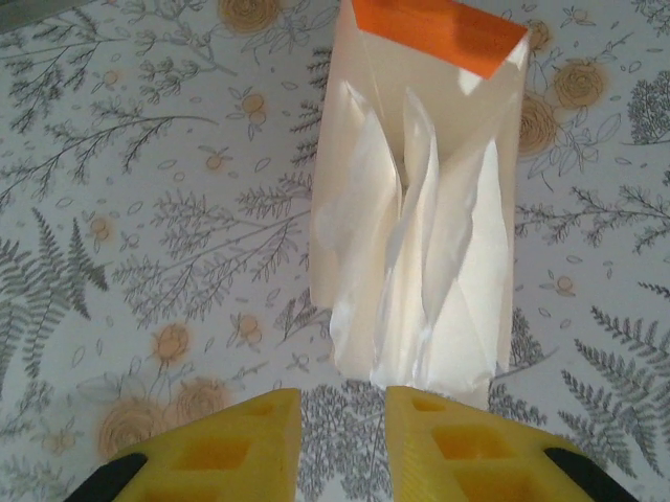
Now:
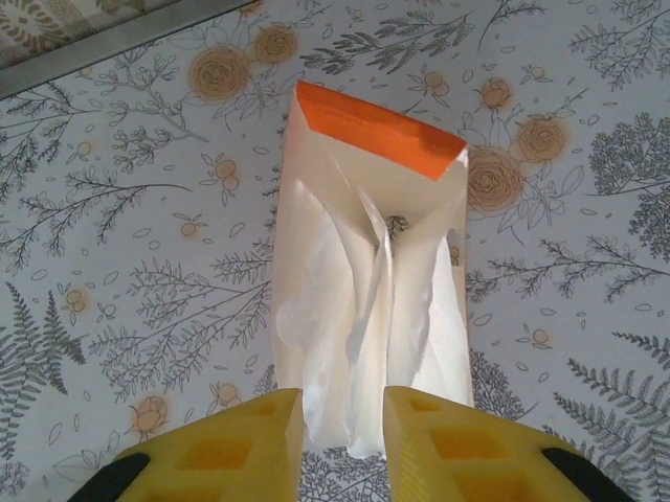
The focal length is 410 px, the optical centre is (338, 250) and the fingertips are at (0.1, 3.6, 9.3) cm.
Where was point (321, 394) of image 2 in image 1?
[349, 315]
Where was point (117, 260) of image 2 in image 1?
[142, 191]
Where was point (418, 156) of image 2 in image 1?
[471, 51]
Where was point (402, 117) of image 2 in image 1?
[457, 5]
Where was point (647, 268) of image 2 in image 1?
out of view
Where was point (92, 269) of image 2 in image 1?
[117, 198]
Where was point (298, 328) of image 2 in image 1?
[335, 232]
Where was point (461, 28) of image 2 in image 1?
out of view
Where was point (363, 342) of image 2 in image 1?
[400, 249]
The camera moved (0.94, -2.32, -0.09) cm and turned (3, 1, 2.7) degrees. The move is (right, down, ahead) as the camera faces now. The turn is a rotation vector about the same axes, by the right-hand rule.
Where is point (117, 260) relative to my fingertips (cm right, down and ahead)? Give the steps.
In image 1: (142, 191)
Lens distortion: small
Corrected for the turn = (142, 191) rotated by (-3, -1, -2.7) degrees = (132, 222)
Shift in y = 222 - 260 = -38 px
Pixels from centre = 222 - 250 = -28 px
Depth = (focal length * move down - pixels from centre * move ahead) / shift = (410 * (-2.32) - (-28) * (-0.09)) / (-38) = (-951.2 - 2.52) / (-38) = -953.72 / (-38) = 25.1 cm
Right of the camera = (x - centre x) * depth / focal length = (117 - 338) * 25.1 / 410 = -13.5 cm
Down from the camera = (y - centre y) * depth / focal length = (260 - 250) * 25.1 / 410 = 0.6 cm
From the fingertips = (right, down, depth) - fingertips = (-13.5, 0.6, 25.1) - (0.1, 3.6, 9.3) = (-13.6, -3.0, 15.8) cm
Between the fingers? no
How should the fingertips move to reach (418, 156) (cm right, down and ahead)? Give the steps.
In image 1: (471, 51)
Lens distortion: small
Corrected for the turn = (471, 51) rotated by (-3, -1, -2.7) degrees = (451, 72)
Shift in y = 72 - 156 = -84 px
Pixels from centre = 72 - 250 = -178 px
Depth = (focal length * move down - pixels from centre * move ahead) / shift = (410 * (-2.32) - (-178) * (-0.09)) / (-84) = (-951.2 - 16.02) / (-84) = -967.22 / (-84) = 11.5 cm
Right of the camera = (x - centre x) * depth / focal length = (418 - 338) * 11.5 / 410 = 2.2 cm
Down from the camera = (y - centre y) * depth / focal length = (156 - 250) * 11.5 / 410 = -2.6 cm
From the fingertips = (right, down, depth) - fingertips = (2.2, -2.6, 11.5) - (0.1, 3.6, 9.3) = (2.1, -6.2, 2.2) cm
Between the fingers? no
